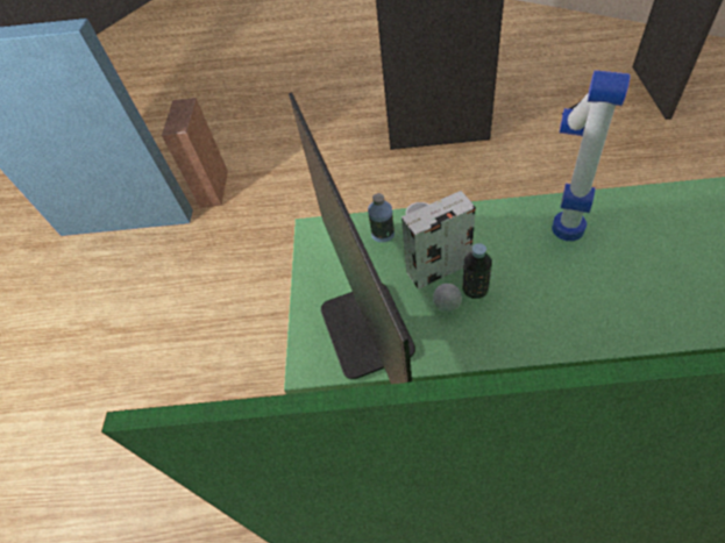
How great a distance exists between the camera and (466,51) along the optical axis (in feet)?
7.96

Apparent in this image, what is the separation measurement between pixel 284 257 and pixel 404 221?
58.50 inches

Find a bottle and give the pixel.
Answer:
(476, 272)

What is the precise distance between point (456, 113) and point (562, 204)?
5.464 ft

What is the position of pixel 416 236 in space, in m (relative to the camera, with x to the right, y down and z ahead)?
(0.114, -0.074, 1.081)

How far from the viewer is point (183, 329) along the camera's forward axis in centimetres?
233.2

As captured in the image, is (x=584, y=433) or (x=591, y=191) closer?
(x=584, y=433)

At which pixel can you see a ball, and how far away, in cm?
(447, 298), 114.0 cm

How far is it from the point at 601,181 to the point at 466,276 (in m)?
1.79

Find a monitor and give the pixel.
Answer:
(343, 306)

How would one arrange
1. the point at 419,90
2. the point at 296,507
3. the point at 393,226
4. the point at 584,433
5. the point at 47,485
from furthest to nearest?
the point at 419,90
the point at 47,485
the point at 393,226
the point at 296,507
the point at 584,433

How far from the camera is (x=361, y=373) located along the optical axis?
3.647ft

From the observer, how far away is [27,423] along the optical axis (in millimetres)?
2150

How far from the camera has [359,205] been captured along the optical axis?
2668 mm

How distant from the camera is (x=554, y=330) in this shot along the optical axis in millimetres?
1125

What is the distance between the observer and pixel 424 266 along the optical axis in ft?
3.86

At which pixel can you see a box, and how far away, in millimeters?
(438, 238), 1123 millimeters

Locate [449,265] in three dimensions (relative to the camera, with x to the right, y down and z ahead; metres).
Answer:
(0.211, -0.014, 1.223)

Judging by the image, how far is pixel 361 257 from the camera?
0.77 metres

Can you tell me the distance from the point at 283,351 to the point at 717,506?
1625 mm
